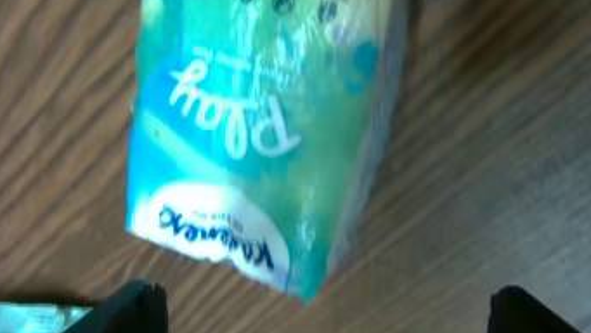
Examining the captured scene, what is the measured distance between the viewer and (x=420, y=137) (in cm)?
13.5

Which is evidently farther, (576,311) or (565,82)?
(576,311)

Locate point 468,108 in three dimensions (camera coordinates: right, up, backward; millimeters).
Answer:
(40, 13, -127)

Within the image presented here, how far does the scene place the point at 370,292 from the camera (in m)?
0.16

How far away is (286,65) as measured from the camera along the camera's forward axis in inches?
4.07

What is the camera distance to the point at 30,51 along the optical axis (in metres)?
0.16

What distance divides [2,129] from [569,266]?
0.550ft

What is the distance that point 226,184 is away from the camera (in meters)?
0.12

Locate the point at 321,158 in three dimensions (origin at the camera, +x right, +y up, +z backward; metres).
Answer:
(0.005, 0.002, -0.109)

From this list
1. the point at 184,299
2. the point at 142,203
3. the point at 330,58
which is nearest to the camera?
the point at 330,58

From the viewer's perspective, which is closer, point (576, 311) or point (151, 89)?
point (151, 89)

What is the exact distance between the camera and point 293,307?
0.17 meters

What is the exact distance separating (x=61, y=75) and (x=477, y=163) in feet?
0.38

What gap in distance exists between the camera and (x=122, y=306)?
85mm

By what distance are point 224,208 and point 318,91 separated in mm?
34

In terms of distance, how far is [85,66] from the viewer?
0.16 m

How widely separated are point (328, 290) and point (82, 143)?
0.276 feet

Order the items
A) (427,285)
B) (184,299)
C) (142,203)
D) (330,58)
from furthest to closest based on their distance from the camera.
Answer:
(184,299)
(427,285)
(142,203)
(330,58)

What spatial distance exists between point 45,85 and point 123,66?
0.03 m

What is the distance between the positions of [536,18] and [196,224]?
8.6 cm

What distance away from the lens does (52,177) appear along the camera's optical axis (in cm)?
18.2

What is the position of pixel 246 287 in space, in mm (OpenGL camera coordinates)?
(-14, -36, -175)

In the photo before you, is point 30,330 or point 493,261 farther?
point 30,330
